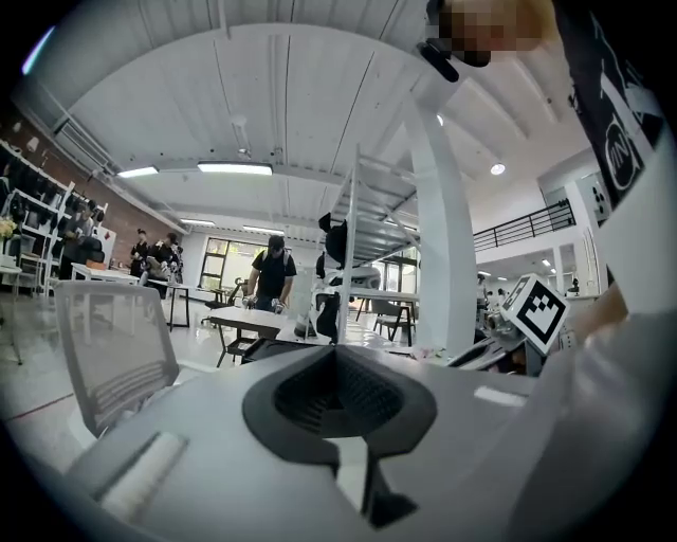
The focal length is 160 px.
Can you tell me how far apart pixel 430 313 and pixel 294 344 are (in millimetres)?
701

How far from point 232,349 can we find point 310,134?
2.654 meters

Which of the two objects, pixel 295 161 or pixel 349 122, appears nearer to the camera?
pixel 349 122

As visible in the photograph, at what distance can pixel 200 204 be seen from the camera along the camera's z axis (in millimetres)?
3545

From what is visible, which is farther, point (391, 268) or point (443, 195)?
point (391, 268)

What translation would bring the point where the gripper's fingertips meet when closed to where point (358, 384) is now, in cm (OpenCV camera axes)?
(0.5, 1.2, -3.4)

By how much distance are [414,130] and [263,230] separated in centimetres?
435.6

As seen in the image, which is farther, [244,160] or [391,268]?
[391,268]

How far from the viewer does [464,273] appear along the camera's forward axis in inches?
27.06

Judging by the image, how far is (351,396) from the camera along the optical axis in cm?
7.8

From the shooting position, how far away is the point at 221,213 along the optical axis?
3770 mm

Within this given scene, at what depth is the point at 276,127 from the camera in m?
1.617

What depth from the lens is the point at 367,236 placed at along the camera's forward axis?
1209mm

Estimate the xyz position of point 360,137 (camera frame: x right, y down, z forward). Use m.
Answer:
(0.345, -1.692, 1.726)

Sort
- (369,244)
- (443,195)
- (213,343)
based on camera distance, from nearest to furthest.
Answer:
(443,195) → (369,244) → (213,343)

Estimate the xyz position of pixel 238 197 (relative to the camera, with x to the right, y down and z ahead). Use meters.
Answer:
(-2.291, -1.672, 3.333)

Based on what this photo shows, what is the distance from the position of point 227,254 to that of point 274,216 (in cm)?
200.0

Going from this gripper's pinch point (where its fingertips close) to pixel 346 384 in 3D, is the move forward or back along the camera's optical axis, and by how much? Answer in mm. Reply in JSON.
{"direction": "back", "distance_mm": 25}

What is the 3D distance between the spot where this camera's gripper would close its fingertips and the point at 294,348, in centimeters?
33.8

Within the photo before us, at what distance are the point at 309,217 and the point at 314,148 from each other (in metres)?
2.295

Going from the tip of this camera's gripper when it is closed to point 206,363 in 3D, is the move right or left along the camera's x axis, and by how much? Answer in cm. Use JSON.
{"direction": "left", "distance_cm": 152.6}

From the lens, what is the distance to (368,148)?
1.903 m

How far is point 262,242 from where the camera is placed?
4689 millimetres

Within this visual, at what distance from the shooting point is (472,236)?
747 mm

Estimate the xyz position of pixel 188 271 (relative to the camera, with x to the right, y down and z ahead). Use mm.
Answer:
(-4943, 166, 4334)

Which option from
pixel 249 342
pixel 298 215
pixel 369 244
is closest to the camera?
pixel 369 244

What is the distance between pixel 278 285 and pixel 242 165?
1.759 m
